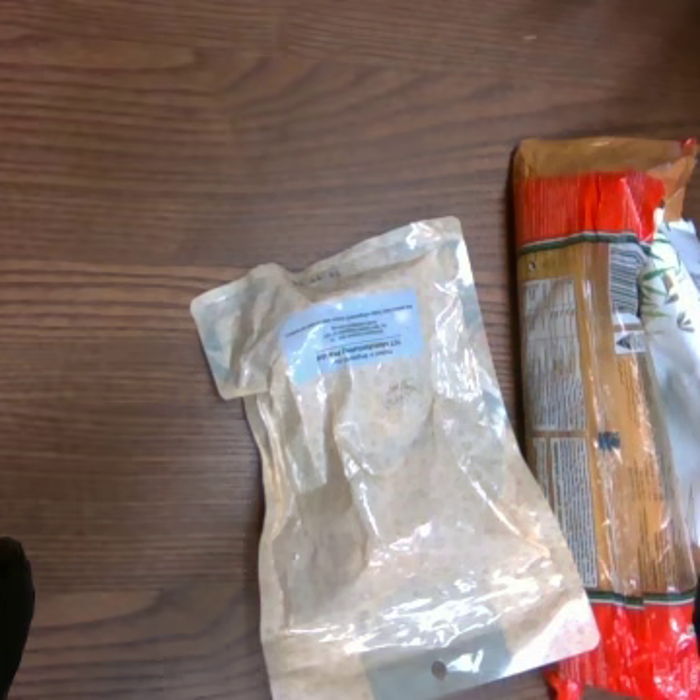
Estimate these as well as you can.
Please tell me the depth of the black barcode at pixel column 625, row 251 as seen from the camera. 31.2cm
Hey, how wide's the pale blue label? 3.1cm
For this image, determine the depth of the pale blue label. 30.8cm
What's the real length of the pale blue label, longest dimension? 7.3cm
